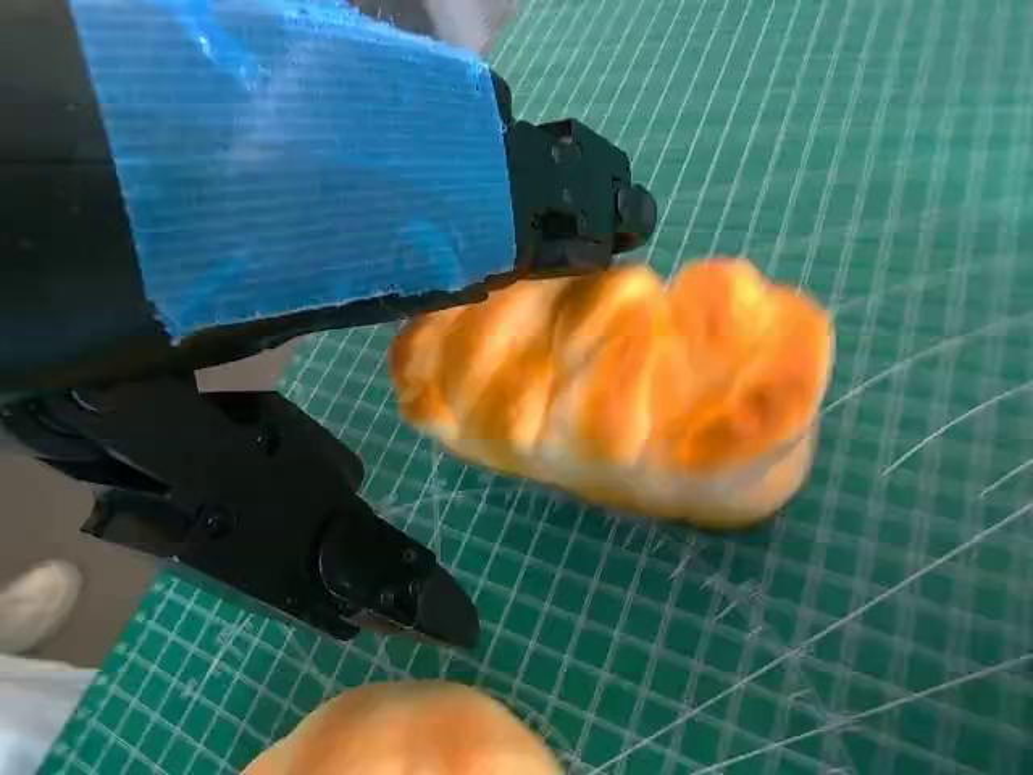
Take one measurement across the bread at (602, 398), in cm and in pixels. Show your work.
Physical size ≈ 5.1 cm
Edges: (582, 496), (631, 266)
Size in pixels = √((631 − 582)² + (496 − 266)²) = 235 px
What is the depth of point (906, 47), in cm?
21.5
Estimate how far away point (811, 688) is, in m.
0.132
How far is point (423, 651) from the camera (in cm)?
16.3
